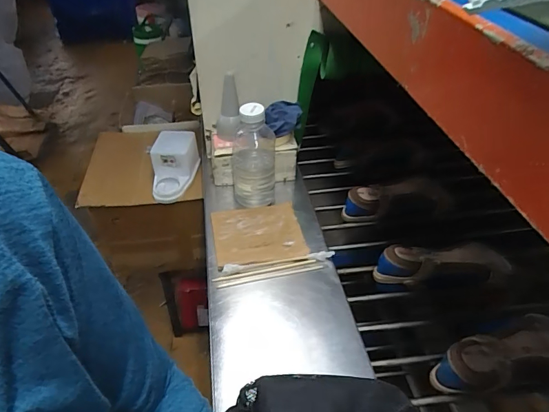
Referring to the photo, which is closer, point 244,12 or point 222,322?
point 222,322

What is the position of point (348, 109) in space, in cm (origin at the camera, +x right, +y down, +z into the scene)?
(21.4, -28.4, 116.1)

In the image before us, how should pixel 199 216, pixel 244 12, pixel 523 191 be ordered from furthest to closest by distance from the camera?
pixel 199 216, pixel 244 12, pixel 523 191

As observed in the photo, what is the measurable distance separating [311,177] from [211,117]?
311mm

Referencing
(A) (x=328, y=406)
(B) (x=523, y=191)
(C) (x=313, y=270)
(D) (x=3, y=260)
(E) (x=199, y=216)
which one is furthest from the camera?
(E) (x=199, y=216)

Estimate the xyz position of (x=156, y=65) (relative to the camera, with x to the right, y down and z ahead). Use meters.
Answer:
(-0.449, -0.531, 1.456)

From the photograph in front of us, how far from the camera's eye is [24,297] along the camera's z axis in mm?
148

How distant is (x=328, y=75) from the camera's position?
87.7 centimetres

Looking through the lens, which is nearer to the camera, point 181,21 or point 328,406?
point 328,406

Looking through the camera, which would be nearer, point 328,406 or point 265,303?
point 328,406

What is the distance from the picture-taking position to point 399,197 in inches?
35.43

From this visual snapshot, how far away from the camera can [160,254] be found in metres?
1.141

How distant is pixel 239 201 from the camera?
2.890 ft

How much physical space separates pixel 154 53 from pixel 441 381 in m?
1.407

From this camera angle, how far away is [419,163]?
105.1 cm

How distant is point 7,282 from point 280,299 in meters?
0.568

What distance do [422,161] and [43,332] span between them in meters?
1.031

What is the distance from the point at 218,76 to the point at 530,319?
744 mm

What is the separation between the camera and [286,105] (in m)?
0.935

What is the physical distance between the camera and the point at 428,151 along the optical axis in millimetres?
1047

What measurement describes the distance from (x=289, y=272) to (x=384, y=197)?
0.974ft

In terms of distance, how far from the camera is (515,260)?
2.810 ft

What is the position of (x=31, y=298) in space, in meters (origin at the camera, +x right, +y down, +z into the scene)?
(-0.096, 0.037, 0.149)
